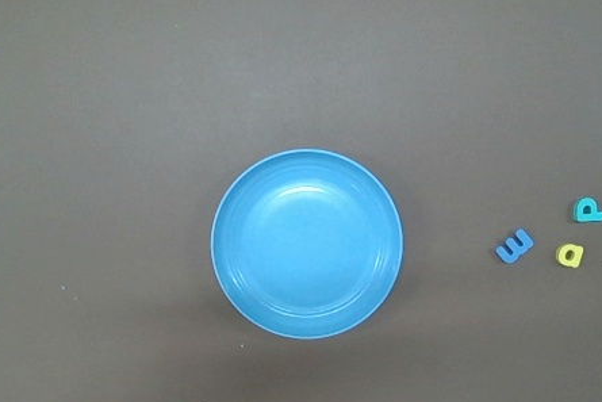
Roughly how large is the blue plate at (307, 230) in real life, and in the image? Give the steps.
Actual size ≈ 19.6 cm
Edge pixels: (211, 243), (402, 243)
Size in the image = 402 - 211 = 191 px
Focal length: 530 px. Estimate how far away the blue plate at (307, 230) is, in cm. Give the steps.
Distance = focal length * actual size / size in the image = 530 * 19.6 / 191 = 54.4 cm
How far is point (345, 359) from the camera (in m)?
0.584
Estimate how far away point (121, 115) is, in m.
0.541
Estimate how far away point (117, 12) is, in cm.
52.5
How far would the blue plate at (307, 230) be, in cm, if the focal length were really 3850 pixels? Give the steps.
Distance = focal length * actual size / size in the image = 3850 * 19.6 / 191 = 395.1 cm
